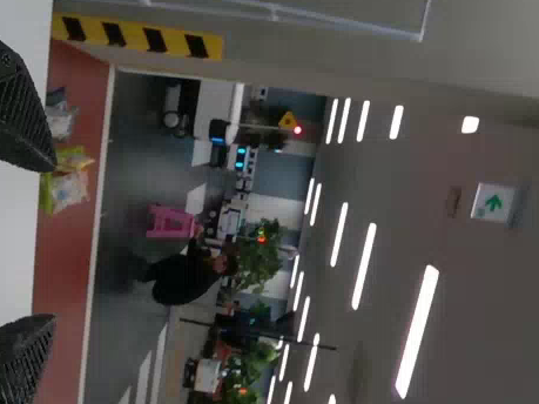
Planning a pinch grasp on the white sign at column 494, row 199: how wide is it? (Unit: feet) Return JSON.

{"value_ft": 0.8}

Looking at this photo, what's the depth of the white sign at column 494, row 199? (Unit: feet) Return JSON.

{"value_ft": 9.5}

